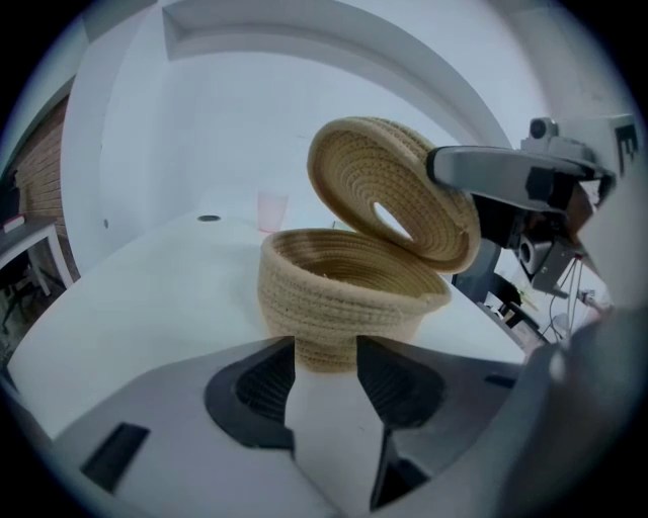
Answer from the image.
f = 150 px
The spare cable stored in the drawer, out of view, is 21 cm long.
What's the z-distance of pixel (x=427, y=317) from the camera? -> 0.22 metres
What is the depth value of pixel (x=254, y=166)? -> 0.41 metres
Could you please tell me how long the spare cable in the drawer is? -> 21 cm.
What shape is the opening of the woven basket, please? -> The opening of the basket is round.
What depth would a depth sensor at the camera report for the woven basket box at (x=344, y=294)? -> 0.09 metres
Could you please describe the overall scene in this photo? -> A woven, straw-coloured basket sits on a white table in a pale room, with its matching woven piece held above it by a gripper on the right. A second gripper's dark fingertips are in the foreground near the basket. A translucent pinkish cup-like object stands further back on the table.
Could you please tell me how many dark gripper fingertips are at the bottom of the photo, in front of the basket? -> Two fingertips.
